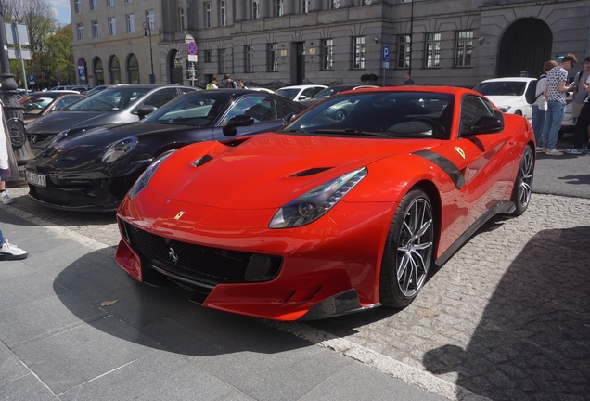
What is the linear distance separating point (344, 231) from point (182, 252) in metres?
0.94

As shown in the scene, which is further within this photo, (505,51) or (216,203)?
(505,51)

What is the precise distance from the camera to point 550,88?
31.0 ft

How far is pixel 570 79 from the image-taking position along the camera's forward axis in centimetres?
1984

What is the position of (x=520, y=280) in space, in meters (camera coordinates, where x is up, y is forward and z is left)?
(-0.58, 3.62, -1.62)

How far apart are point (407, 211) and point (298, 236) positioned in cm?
75

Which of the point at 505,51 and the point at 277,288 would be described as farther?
the point at 505,51

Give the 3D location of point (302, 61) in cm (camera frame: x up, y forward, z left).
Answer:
(1054, 3831, -60)

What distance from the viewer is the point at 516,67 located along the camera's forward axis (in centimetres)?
2844

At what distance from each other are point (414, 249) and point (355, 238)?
2.13ft

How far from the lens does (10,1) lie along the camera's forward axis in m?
51.9

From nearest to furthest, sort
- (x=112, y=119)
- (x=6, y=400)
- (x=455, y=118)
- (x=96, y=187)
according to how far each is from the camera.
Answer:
(x=6, y=400), (x=455, y=118), (x=96, y=187), (x=112, y=119)

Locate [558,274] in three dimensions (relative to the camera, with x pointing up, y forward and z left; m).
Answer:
(-0.55, 3.74, -1.96)

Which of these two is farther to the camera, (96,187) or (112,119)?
(112,119)

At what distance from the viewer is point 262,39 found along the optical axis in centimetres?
3997

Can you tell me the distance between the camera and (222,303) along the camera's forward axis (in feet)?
8.88

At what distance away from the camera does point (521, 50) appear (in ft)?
92.4

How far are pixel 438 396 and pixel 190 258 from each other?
148cm

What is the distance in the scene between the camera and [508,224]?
5.09 metres

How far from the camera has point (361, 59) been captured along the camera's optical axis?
33969 millimetres

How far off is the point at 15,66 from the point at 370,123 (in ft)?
226

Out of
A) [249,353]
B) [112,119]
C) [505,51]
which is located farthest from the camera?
[505,51]

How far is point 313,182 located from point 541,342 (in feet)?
5.00
